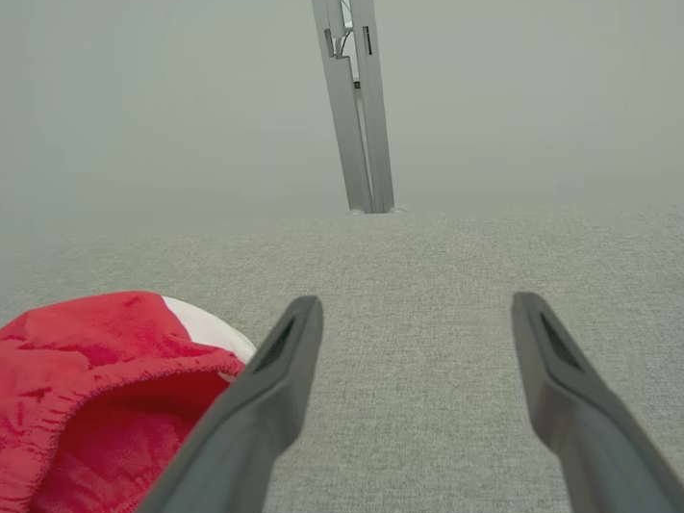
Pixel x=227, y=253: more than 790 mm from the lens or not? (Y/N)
N

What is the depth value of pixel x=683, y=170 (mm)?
634

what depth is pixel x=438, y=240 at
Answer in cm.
37.8

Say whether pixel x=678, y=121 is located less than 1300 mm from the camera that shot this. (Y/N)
Y

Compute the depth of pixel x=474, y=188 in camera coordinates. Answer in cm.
71.5

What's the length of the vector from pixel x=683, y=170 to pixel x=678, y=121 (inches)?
2.9

